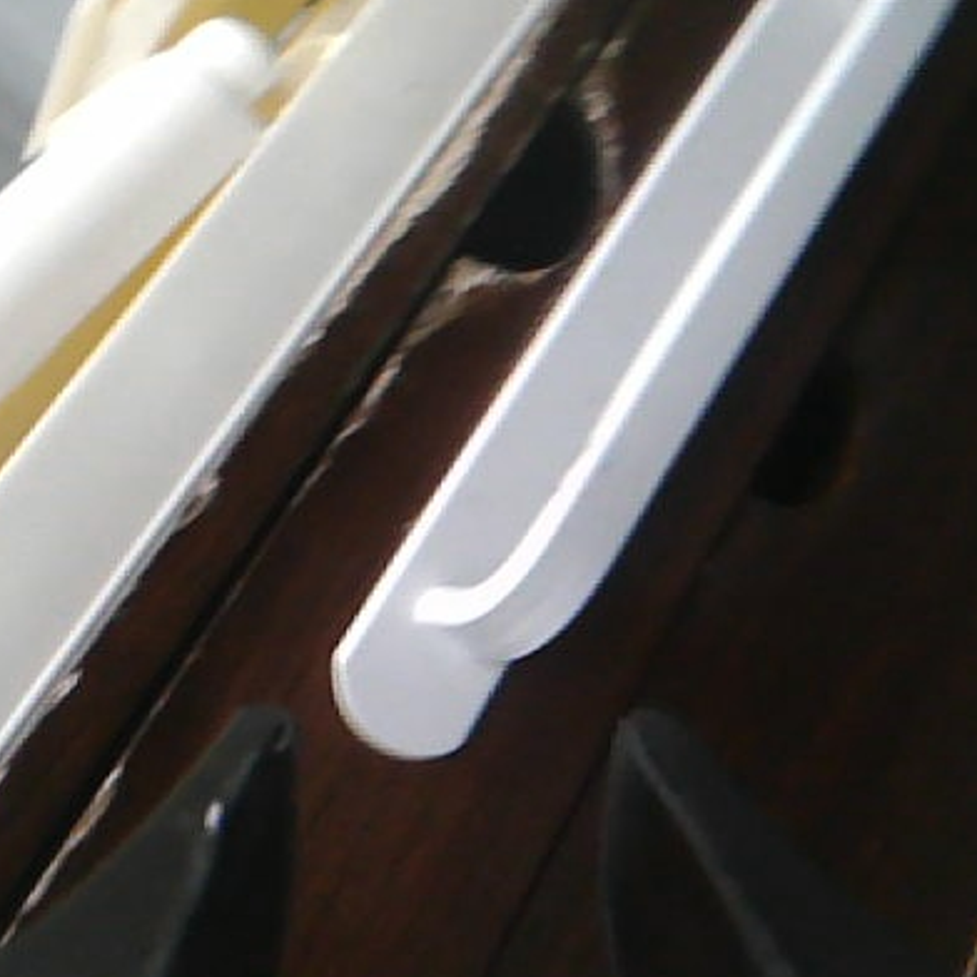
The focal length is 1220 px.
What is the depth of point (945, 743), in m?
0.264
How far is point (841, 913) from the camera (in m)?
0.078
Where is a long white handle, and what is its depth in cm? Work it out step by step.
Location: (534, 509)
Endpoints: (575, 286), (721, 380)
Apparent size = sqrt((721 - 575)^2 + (380 - 286)^2) = 174 px
Actual size ≈ 3.1 cm
Depth = focal length * actual size / apparent size = 1220 * 3.1 / 174 = 21.7 cm
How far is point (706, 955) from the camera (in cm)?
9.3
